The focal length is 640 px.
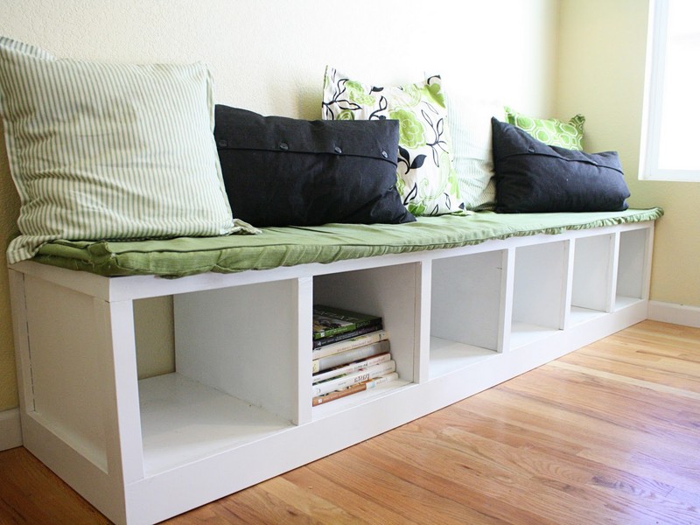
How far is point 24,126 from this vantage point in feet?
4.14

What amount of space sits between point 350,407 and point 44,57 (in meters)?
0.99

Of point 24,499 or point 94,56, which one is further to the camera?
point 94,56

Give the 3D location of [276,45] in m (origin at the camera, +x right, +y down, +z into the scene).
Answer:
(-0.22, -0.64, 1.89)

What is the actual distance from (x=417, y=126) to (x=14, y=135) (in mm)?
1198

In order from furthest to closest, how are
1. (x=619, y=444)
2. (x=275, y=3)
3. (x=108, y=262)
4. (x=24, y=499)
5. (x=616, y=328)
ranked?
(x=616, y=328) > (x=275, y=3) > (x=619, y=444) > (x=24, y=499) > (x=108, y=262)

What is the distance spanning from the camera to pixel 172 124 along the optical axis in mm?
1356

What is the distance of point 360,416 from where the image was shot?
1.46m

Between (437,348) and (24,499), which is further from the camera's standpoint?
(437,348)

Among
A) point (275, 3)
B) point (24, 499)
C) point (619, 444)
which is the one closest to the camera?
point (24, 499)

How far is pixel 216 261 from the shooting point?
3.67ft

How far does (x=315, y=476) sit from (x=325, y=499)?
0.09 meters

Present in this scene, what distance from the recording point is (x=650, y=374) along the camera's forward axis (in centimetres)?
202

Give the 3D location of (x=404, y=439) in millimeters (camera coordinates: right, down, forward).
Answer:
(127, 411, 1487)

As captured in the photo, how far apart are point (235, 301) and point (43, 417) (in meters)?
0.48

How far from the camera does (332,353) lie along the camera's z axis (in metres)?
1.51

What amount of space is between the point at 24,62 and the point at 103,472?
2.59 ft

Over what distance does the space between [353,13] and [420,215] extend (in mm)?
705

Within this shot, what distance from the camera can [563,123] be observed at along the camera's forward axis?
2.90 metres

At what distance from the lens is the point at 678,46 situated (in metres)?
2.77

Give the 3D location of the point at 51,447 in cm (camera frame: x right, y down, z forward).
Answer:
(-61, 38, 131)

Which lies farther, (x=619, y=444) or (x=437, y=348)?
(x=437, y=348)

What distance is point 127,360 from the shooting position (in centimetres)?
106
